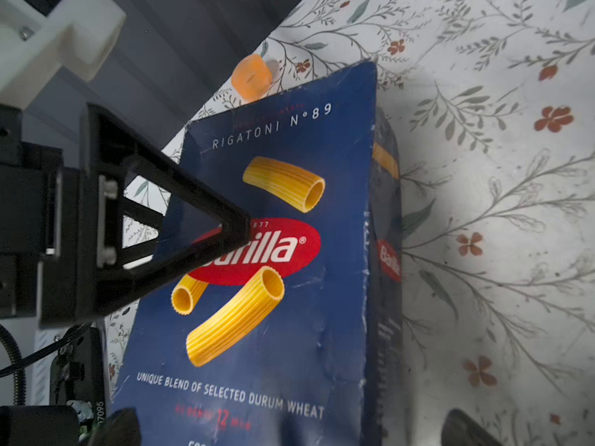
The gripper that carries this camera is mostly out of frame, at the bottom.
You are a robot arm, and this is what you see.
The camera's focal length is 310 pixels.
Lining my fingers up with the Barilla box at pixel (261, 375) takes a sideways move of 1.4cm to the left.
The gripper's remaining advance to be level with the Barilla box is 3.1cm.
